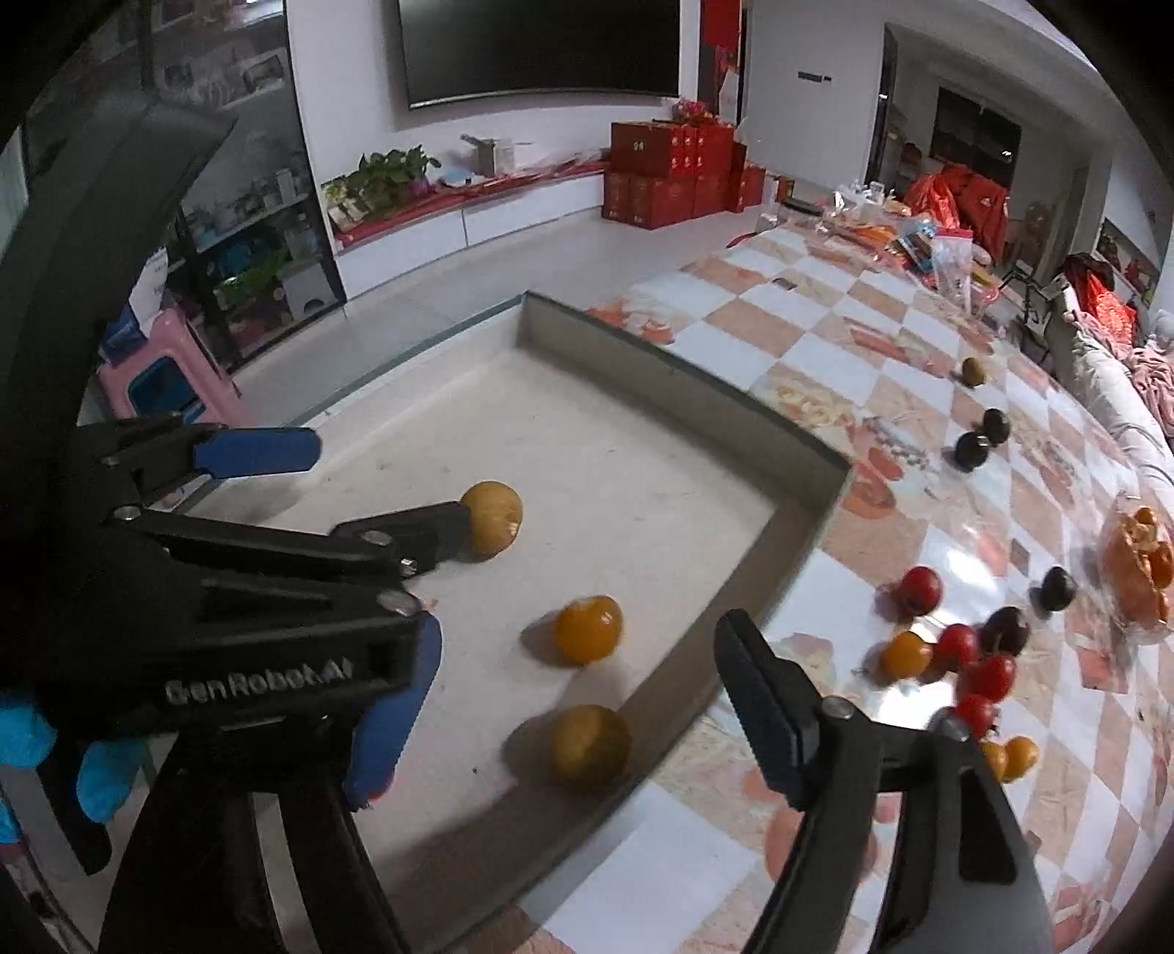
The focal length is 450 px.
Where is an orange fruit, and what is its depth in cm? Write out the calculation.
Location: (588, 627)
Opposite edges: (555, 640), (622, 619)
Span in pixels = √((622 − 555)² + (640 − 619)²) = 70 px
Real span ≈ 2.3 cm
Depth = focal length × real span ÷ span in pixels = 450 × 2.3 ÷ 70 = 14.8 cm
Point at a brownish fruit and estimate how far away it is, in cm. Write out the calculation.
Location: (495, 508)
Opposite edges: (485, 481), (502, 550)
Span in pixels = √((502 − 485)² + (550 − 481)²) = 71 px
Real span ≈ 2.6 cm
Depth = focal length × real span ÷ span in pixels = 450 × 2.6 ÷ 71 = 16.5 cm
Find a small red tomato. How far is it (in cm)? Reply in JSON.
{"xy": [919, 591], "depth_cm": 14.9}
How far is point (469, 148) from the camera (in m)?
1.486
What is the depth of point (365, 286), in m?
1.402
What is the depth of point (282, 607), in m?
0.064
